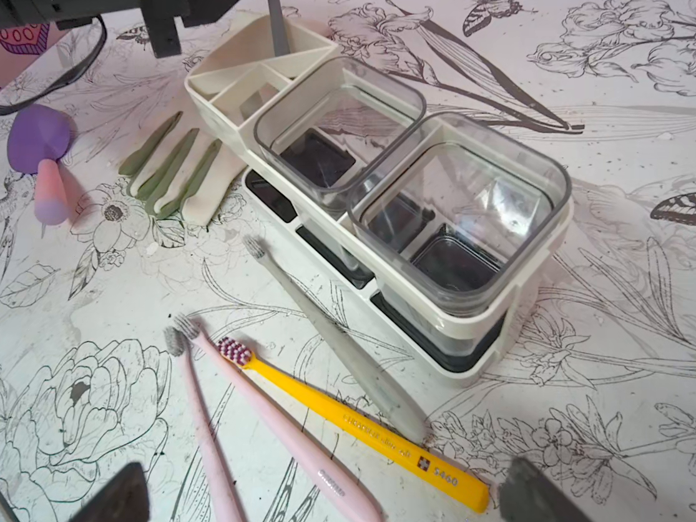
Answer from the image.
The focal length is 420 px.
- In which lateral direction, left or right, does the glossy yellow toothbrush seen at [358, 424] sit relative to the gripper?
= right
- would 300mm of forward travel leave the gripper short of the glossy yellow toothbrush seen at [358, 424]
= No.
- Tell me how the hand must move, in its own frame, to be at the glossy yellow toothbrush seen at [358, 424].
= Right: 19mm; down: 108mm; forward: 114mm.
